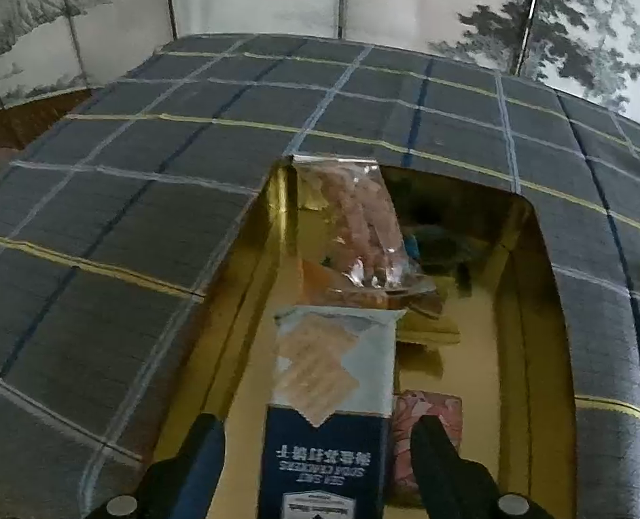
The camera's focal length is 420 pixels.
1. Tell me which of the surface at (342,385) and the surface at (45,323) sits nearer to the lens.
The surface at (342,385)
2. what depth is the gold tray seen at (539,372) at
Approx. 20.3 cm
